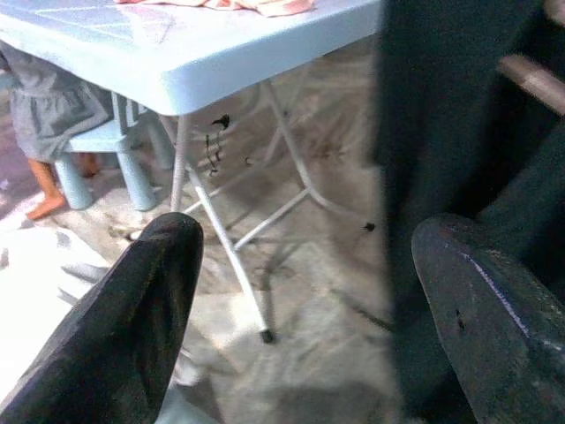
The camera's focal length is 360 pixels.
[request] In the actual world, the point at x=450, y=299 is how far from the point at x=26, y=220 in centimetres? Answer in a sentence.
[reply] I get 156.3 cm.
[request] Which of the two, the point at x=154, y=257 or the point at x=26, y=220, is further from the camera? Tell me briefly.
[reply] Farther: the point at x=26, y=220
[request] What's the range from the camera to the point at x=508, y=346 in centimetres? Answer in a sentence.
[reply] The point at x=508, y=346 sits about 6.0 cm away.
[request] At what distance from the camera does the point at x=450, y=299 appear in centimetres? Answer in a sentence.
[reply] It's roughly 7.9 cm from the lens.
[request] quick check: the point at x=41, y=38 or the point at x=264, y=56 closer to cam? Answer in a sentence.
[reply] The point at x=264, y=56 is the nearer one.
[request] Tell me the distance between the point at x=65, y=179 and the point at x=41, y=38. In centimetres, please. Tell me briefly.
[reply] About 93.9 cm apart.
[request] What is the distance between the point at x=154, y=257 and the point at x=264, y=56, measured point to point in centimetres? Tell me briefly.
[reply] roughly 30.7 cm
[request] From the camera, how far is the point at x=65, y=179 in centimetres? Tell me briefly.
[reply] Around 123.0 cm.
